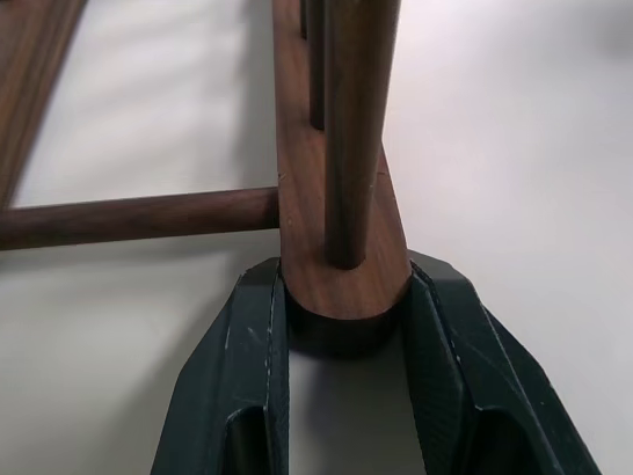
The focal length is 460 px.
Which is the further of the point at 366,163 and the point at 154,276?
the point at 154,276

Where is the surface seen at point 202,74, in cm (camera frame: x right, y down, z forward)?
(-4.0, -5.7, 15.6)

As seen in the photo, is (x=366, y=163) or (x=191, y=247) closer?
(x=366, y=163)

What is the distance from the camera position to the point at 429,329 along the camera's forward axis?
73mm

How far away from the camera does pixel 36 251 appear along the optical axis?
0.12m

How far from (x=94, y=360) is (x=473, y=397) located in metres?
0.08

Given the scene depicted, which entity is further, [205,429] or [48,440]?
[48,440]

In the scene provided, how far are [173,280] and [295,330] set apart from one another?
0.04 m

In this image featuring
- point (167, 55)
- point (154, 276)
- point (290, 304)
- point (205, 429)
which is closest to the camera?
point (205, 429)

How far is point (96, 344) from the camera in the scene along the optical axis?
0.331 feet

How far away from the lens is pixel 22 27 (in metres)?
0.14

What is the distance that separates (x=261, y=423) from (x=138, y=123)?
11.5 cm

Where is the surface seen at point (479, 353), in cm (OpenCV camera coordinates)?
(2.3, 1.7, 6.6)

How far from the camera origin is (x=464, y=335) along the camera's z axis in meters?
0.07

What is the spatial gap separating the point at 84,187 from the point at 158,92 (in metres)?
0.04

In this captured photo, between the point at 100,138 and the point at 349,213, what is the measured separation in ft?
0.35

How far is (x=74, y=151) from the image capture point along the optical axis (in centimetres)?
14.1

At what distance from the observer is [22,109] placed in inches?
4.99

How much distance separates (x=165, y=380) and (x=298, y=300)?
0.124 ft

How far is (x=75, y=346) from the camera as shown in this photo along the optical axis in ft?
0.33

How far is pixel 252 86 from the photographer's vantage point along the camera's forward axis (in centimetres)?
15.0

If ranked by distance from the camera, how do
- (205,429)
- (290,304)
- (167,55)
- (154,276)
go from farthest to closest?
(167,55) → (154,276) → (290,304) → (205,429)

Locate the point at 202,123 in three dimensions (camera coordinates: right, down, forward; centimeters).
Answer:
(-3.6, -3.6, 14.2)
